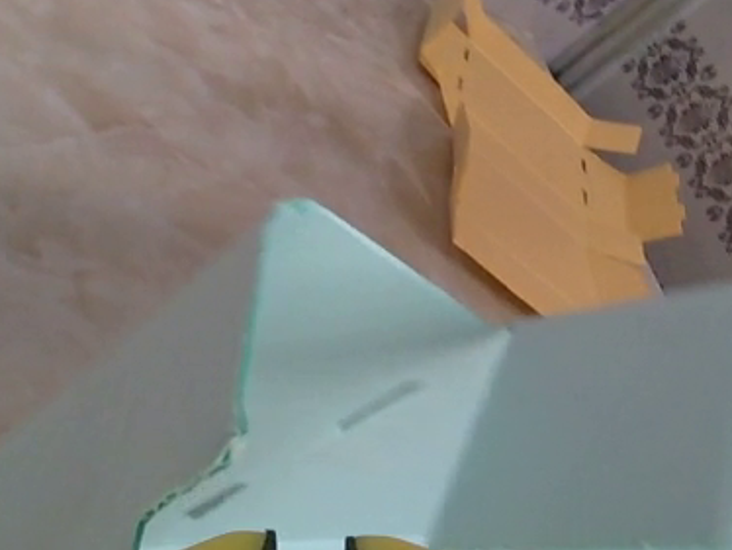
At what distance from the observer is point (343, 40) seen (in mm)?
513

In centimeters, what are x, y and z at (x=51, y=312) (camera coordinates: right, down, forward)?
(-11.1, 1.3, 26.3)

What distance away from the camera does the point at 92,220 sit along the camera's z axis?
296 millimetres

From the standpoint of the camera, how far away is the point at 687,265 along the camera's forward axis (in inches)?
28.60

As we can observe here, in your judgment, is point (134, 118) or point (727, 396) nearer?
point (727, 396)

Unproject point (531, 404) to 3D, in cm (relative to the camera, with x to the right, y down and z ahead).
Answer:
(2.5, 1.9, 11.8)

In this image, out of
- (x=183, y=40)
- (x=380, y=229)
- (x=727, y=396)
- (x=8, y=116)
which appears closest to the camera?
(x=727, y=396)

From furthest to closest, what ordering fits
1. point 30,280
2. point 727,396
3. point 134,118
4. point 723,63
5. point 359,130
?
point 723,63
point 359,130
point 134,118
point 30,280
point 727,396

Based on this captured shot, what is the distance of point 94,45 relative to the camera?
349 millimetres

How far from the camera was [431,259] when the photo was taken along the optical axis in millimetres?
446

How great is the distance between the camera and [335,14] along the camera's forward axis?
1.716ft

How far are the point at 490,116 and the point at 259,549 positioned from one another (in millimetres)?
550

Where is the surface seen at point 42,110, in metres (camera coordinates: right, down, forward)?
(-0.133, -0.068, 0.308)

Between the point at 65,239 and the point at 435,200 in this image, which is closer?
the point at 65,239

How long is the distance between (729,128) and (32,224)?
25.15 inches

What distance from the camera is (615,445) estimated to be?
0.107 m

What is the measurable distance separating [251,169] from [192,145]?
0.109ft

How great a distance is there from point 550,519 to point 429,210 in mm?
371

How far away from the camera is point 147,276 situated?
0.985 ft

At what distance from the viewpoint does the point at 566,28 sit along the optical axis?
0.784m

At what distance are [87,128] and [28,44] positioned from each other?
0.046 m

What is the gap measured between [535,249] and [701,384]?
439mm

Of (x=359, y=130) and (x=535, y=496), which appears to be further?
(x=359, y=130)
